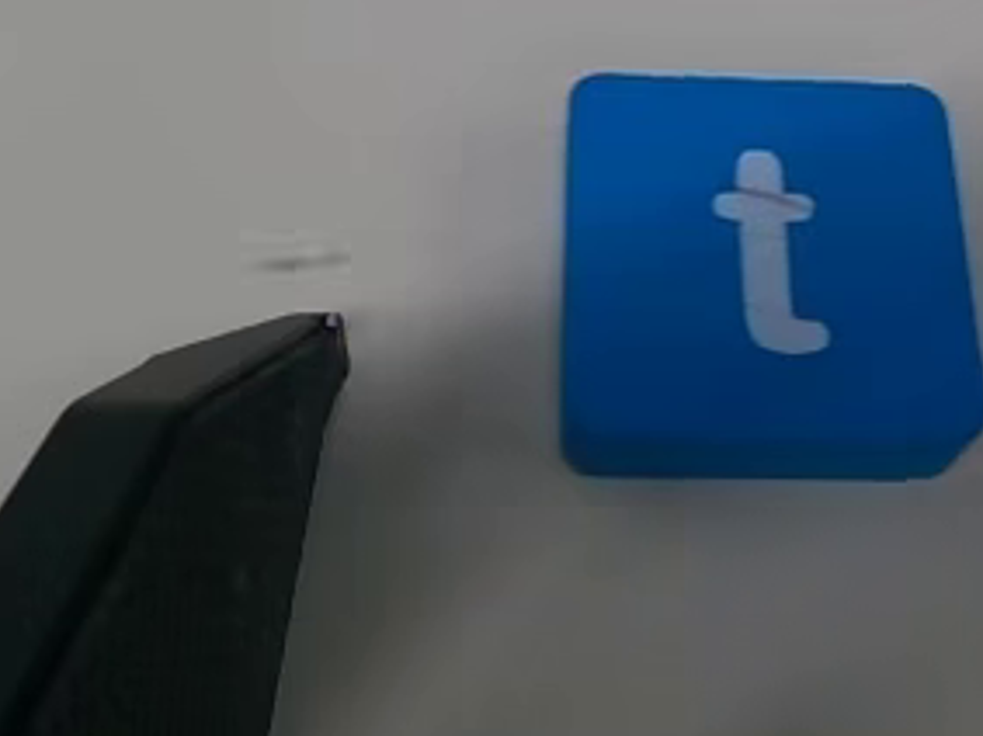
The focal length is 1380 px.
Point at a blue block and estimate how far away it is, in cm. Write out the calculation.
Position in the image: (765, 289)
Endpoints: (564, 277), (967, 277)
Apparent size = 967 - 564 = 403 px
Actual size ~ 3.2 cm
Distance from the camera = focal length * actual size / apparent size = 1380 * 3.2 / 403 = 11.0 cm
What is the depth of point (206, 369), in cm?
8.2
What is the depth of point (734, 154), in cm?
11.3
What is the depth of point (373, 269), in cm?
11.8
